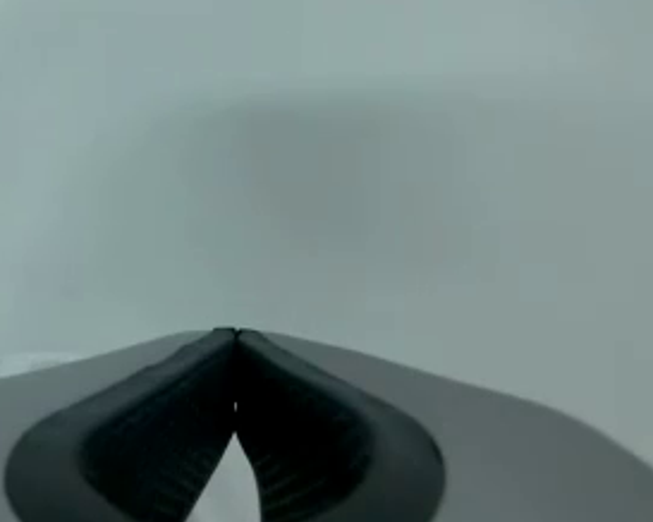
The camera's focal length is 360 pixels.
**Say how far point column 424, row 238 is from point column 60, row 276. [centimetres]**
~22.0cm

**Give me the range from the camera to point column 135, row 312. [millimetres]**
~192mm

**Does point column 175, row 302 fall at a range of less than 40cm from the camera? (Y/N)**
Y

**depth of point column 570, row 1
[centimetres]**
~16.5cm

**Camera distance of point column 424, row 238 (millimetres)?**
~172mm

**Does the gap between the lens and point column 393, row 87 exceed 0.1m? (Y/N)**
Y

